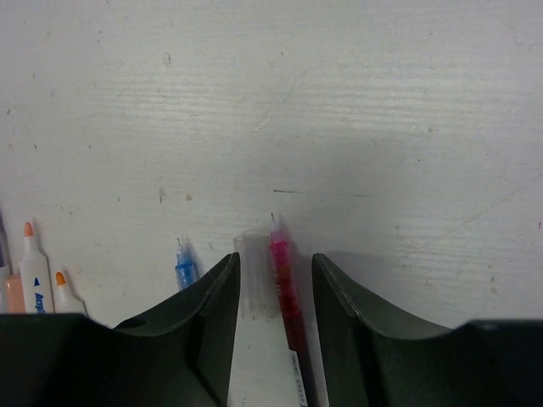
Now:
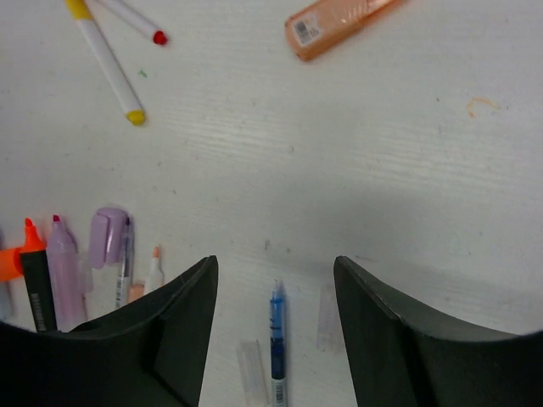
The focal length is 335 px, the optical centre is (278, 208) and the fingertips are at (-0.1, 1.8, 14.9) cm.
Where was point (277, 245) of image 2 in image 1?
[175, 193]
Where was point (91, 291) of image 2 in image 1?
out of view
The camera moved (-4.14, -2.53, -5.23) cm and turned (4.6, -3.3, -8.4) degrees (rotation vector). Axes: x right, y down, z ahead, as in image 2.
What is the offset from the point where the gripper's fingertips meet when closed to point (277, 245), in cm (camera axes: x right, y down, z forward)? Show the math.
Match in image 1: (175, 193)
Lens distortion: small
With the camera's turn undone = (175, 193) rotated by (-4.6, 3.3, 8.4) degrees = (197, 207)
Shift in x = 197 - 277 = -80 px
Pixels from centre = 197 - 278 = -81 px
Depth = (focal length × move right - pixels from centre × move ahead) / shift = (335 × (-4.14) - (-81) × (-5.23)) / (-80) = (-1386.9 - 423.63) / (-80) = -1810.53 / (-80) = 22.6 cm
Right of the camera = (x - centre x) × depth / focal length = (277 - 278) × 22.6 / 335 = -0.1 cm
Down from the camera = (y - centre y) × depth / focal length = (245 - 208) × 22.6 / 335 = 2.5 cm
From the fingertips = (right, down, depth) - fingertips = (-0.1, 2.5, 22.6) - (-0.1, 1.8, 14.9) = (0.0, 0.7, 7.7) cm
If I closed now, would that point be between the fingertips? no
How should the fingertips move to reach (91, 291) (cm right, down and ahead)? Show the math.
Match in image 1: out of view, so can't triangulate
Depth ≈ 27.3 cm
Right of the camera ≈ -15.4 cm
Down from the camera ≈ 6.8 cm
From the fingertips = (right, down, depth) - fingertips = (-15.4, 6.8, 27.3) - (-0.1, 1.8, 14.9) = (-15.3, 5.0, 12.4) cm
If I closed now, would that point be between the fingertips? no
